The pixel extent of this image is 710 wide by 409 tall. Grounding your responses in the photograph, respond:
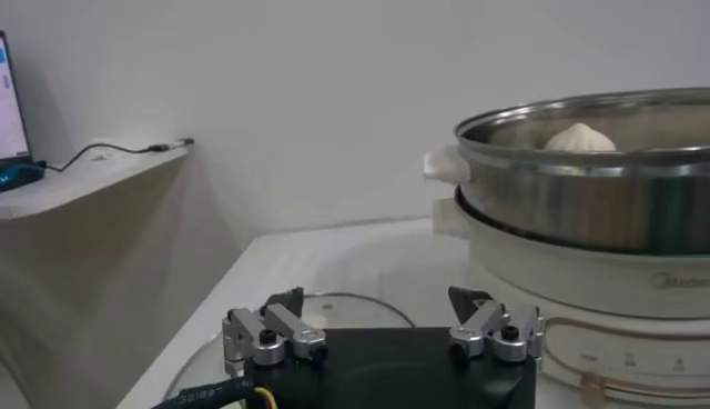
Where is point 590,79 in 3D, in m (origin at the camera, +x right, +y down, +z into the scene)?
(0.395, -0.218, 0.613)

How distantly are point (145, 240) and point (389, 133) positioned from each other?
0.603m

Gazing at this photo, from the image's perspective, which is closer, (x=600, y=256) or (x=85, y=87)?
(x=600, y=256)

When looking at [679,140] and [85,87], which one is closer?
[679,140]

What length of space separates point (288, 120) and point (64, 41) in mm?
461

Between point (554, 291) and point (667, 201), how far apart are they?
0.351 ft

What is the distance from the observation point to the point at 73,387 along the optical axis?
40.17 inches

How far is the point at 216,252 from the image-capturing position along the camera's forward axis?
2.695 feet

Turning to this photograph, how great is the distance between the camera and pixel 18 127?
67.7 cm

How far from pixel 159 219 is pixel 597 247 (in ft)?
2.703

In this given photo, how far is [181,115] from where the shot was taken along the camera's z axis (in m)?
0.724

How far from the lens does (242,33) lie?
657mm

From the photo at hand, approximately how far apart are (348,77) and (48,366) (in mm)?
1130

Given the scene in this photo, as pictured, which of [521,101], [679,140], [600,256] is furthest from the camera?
[521,101]

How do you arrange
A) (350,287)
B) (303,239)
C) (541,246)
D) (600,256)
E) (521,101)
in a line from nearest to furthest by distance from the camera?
1. (600,256)
2. (541,246)
3. (350,287)
4. (521,101)
5. (303,239)

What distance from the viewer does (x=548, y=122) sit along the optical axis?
456 mm

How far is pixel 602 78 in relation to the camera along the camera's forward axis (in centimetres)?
61.0

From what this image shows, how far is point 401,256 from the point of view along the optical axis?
0.606 meters

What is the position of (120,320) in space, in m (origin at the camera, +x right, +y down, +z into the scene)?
(-0.605, 0.285, 0.916)

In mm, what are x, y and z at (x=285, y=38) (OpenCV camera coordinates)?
(-131, -304, 652)

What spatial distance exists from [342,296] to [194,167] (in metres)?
0.454

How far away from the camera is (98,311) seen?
3.001 ft

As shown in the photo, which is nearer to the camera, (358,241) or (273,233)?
(358,241)
